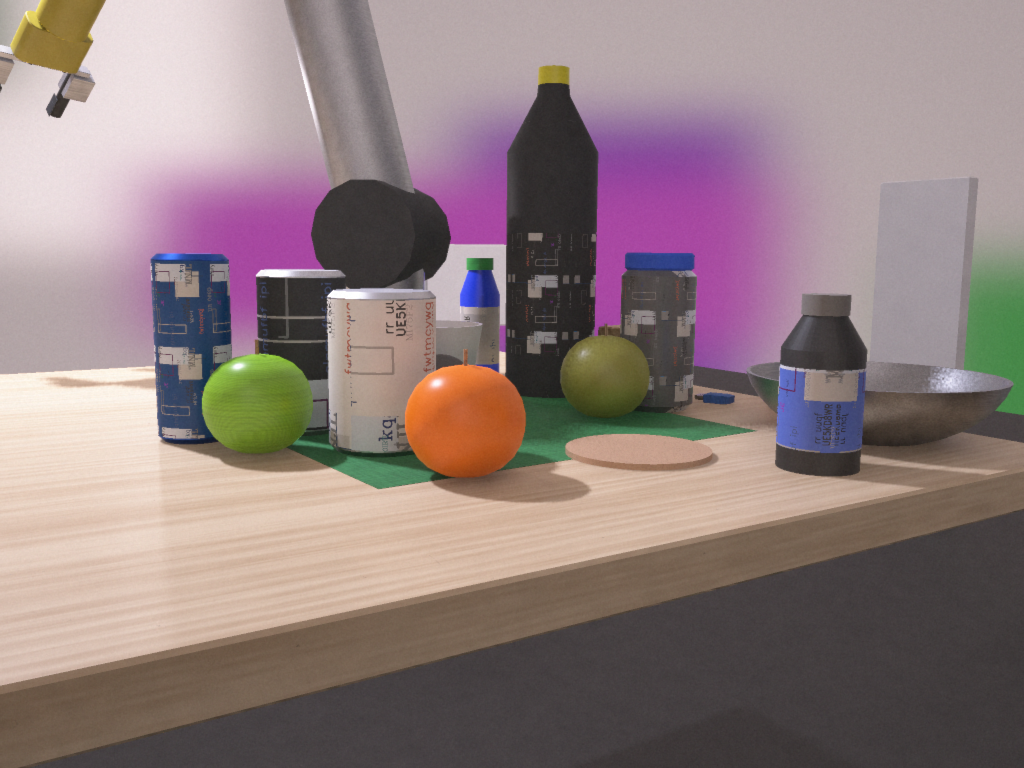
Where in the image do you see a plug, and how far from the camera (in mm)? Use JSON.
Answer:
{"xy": [716, 398], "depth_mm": 862}

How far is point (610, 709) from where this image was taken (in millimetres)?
1711

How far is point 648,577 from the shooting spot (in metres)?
0.44

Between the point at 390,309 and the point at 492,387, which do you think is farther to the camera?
the point at 390,309

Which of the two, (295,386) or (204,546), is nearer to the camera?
(204,546)

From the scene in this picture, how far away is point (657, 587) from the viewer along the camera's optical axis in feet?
1.45

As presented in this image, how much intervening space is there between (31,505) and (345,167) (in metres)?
0.47

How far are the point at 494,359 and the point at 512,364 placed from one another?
5.00 inches

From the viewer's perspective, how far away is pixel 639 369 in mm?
756

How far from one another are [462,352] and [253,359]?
8.25 inches

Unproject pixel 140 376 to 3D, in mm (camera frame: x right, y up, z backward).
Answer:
(-403, 8, -1012)

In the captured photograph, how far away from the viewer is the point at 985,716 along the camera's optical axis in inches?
66.88

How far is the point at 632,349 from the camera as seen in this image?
0.76 m

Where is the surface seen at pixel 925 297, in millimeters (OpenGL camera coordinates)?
(1276, 267, -2876)

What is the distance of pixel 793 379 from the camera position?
0.59 metres

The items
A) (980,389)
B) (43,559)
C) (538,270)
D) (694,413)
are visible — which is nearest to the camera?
(43,559)

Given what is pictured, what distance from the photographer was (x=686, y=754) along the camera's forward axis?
1560 millimetres

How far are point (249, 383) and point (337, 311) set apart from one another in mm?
74
